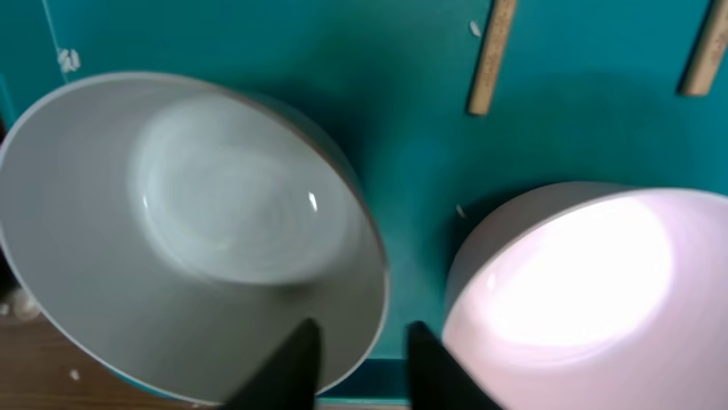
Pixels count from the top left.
**Question:** Is the bowl at column 190, row 237 within a radius of 0.2 metres around the gripper fingertips? (yes/no)
**Answer:** Yes

